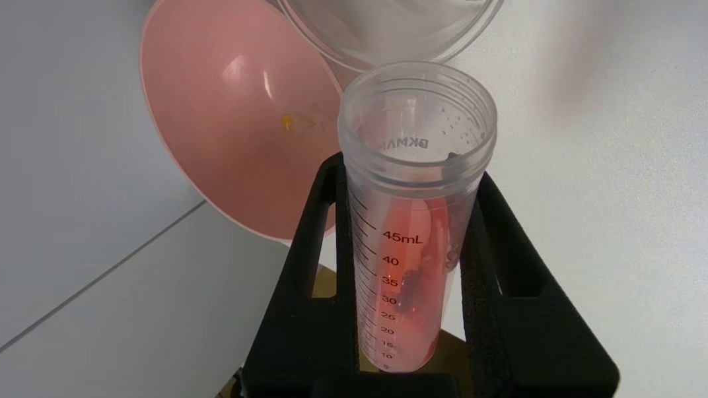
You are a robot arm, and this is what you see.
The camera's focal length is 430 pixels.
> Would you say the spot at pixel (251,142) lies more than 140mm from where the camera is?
Yes.
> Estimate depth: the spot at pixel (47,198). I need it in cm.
29.9
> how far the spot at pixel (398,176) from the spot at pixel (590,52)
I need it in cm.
16.1
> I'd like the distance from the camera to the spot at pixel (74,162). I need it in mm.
305
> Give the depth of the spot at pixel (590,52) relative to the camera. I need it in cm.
19.5
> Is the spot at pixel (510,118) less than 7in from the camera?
No.
